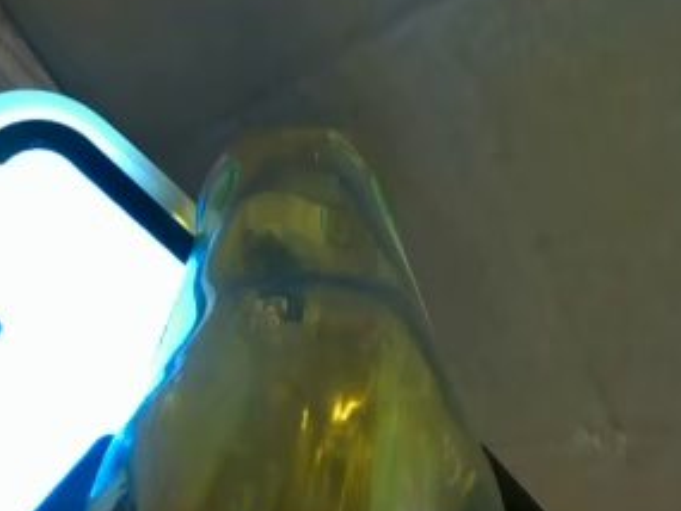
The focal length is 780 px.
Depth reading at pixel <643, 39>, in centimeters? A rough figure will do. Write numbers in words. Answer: seventeen centimetres
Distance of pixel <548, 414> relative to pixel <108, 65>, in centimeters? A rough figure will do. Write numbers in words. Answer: eighteen centimetres
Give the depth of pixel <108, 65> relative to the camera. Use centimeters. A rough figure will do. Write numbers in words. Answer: twenty-five centimetres
